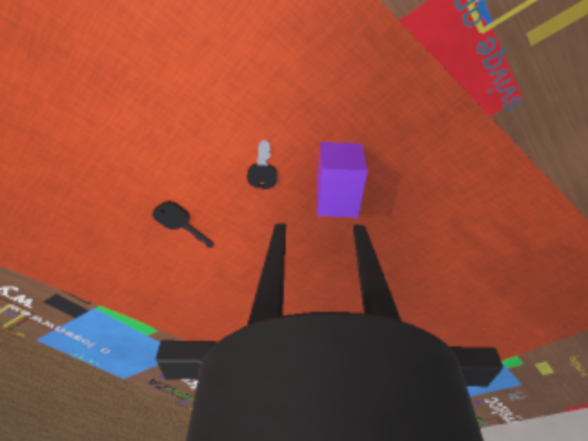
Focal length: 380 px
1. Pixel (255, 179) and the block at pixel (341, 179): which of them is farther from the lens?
pixel (255, 179)
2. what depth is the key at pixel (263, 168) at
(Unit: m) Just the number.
0.259
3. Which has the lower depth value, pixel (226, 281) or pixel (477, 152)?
pixel (477, 152)
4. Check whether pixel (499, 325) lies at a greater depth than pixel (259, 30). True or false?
true
